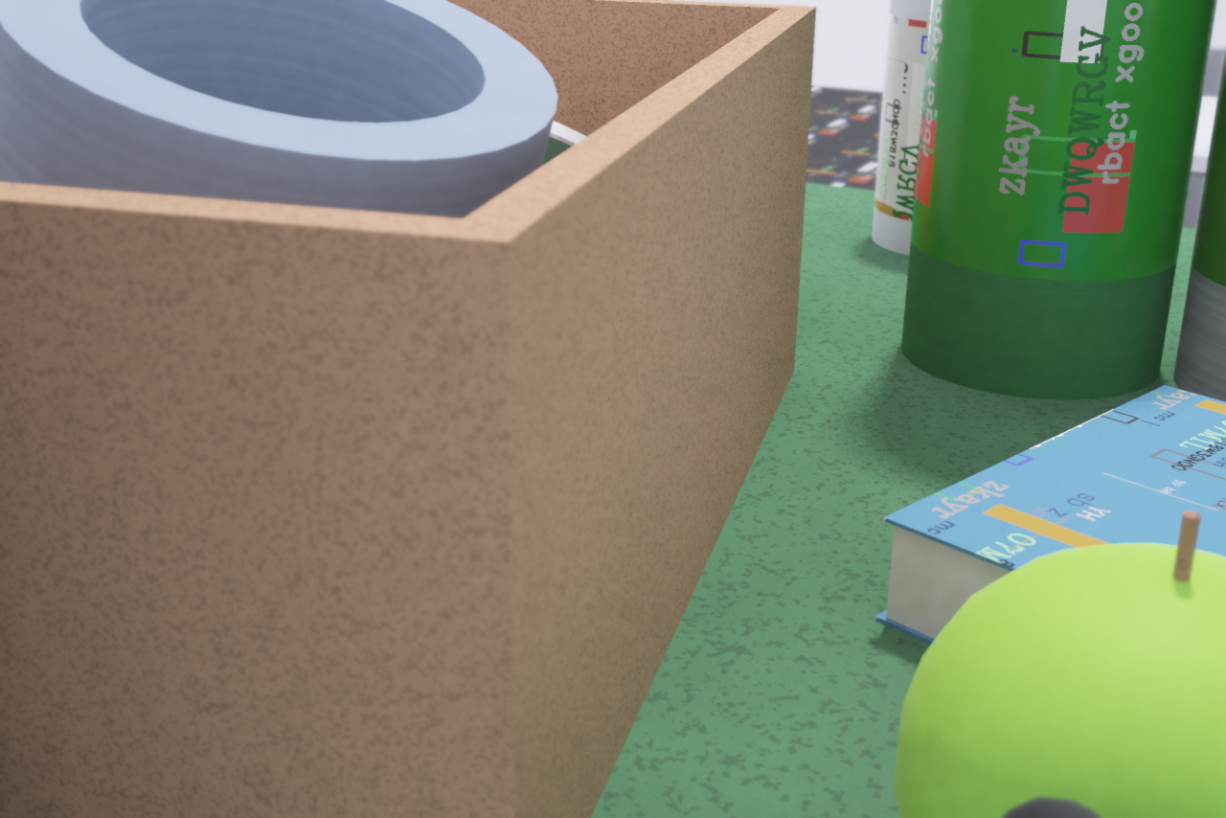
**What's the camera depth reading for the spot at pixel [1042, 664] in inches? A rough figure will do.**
8 inches

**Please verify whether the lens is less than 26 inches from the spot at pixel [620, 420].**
yes

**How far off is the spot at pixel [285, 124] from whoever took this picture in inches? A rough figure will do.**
10 inches

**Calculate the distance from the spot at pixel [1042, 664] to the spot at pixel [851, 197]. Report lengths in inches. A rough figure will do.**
22 inches

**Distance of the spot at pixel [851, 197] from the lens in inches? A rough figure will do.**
30 inches

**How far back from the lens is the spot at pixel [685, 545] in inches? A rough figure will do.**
13 inches

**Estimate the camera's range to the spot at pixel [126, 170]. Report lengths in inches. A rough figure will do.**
10 inches

